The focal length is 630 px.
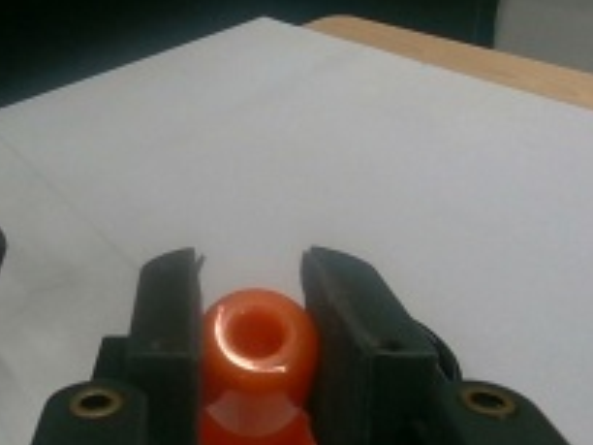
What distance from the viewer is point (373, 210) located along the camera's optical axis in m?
0.349

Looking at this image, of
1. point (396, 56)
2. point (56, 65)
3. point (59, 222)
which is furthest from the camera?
point (56, 65)

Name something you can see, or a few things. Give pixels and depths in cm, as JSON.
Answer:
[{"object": "orange stamp", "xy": [254, 385], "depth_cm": 8.7}]

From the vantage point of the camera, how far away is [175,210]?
35.7 cm

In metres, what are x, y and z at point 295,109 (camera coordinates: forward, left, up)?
(0.461, 0.003, 0.080)

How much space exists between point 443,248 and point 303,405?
0.771 feet

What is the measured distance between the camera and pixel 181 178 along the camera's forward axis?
38.6cm

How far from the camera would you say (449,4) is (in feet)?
4.905

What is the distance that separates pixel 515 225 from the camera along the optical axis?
331 millimetres

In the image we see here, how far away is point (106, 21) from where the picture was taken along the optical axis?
71.3cm

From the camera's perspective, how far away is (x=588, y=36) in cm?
169.6

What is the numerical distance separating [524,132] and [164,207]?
0.731 ft

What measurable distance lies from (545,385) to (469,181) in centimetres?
14.8

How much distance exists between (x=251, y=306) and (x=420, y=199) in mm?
273

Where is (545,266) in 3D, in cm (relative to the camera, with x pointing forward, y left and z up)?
(30.4, -11.0, -2.1)

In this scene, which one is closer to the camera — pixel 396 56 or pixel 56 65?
pixel 396 56

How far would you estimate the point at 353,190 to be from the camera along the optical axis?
367mm

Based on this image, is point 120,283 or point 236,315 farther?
point 120,283
